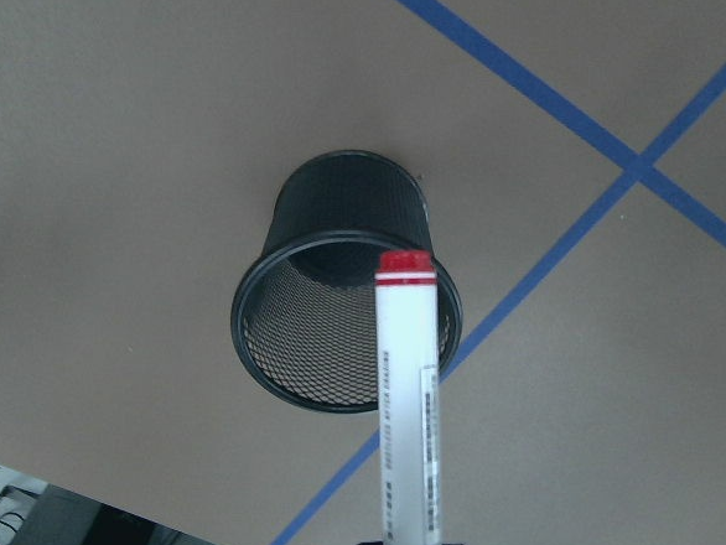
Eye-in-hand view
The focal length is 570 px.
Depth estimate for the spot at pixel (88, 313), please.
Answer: About 13.6 in
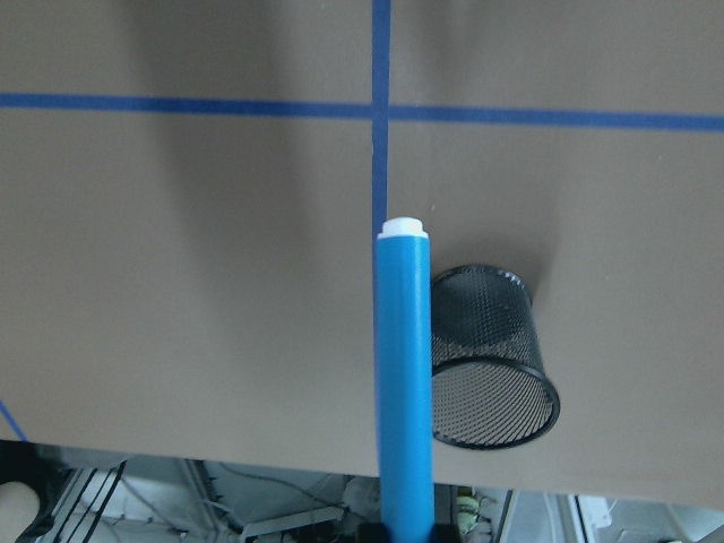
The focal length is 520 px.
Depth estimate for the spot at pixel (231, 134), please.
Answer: About 13.3 in
